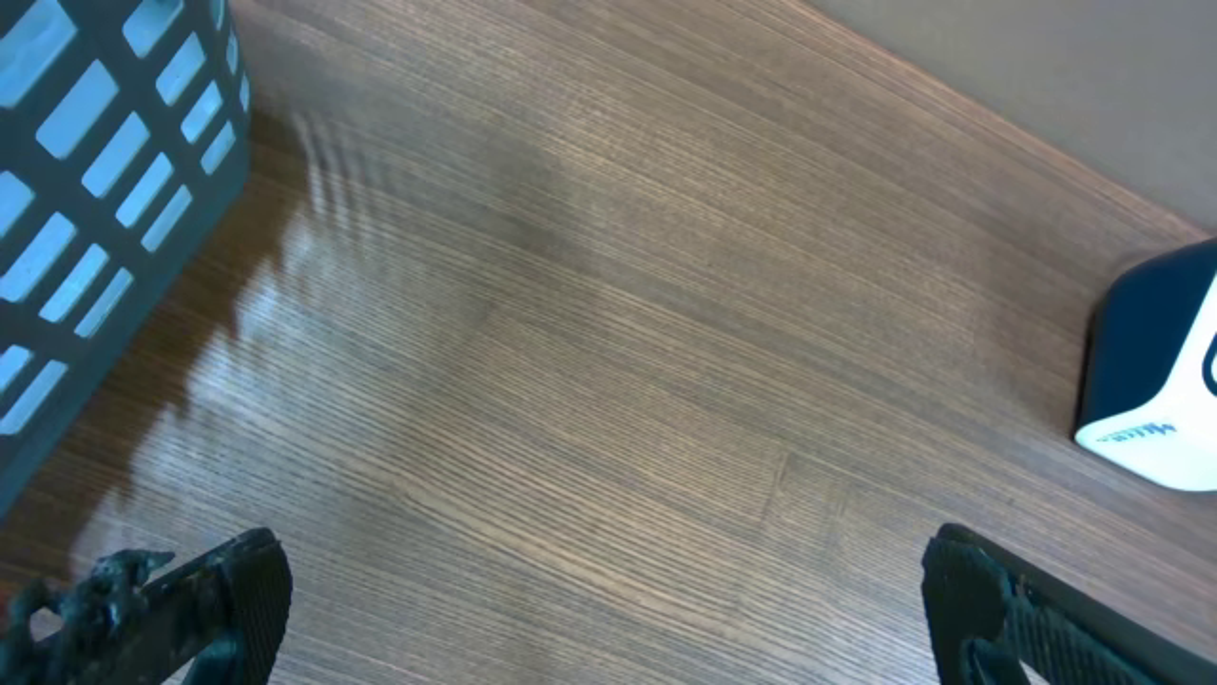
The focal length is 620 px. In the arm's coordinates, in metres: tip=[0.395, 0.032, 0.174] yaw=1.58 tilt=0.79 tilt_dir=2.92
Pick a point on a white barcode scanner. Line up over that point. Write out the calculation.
White barcode scanner: pixel (1147, 408)
Spot straight below the gripper: (510, 547)
Error right in the image ≈ 0.314 m
Error up in the image ≈ 0.069 m
Image right, in the arm's axes = (cos(yaw), sin(yaw)) = (cos(1.58), sin(1.58)) = (-0.009, 1.000)
Image up, in the arm's axes = (-sin(yaw), cos(yaw)) = (-1.000, -0.009)
Move = error right × image right + error up × image up = 0.314 × (-0.009, 1.000) + 0.069 × (-1.000, -0.009) = (-0.072, 0.313) m
New position = tip + move = (0.395, 0.032) + (-0.072, 0.313) = (0.323, 0.345) m
Length of the move = √((-0.072)² + 0.313²) = 0.321 m
Lined up before the move (within 0.02 m)? 0.321 ≥ 0.02, so no
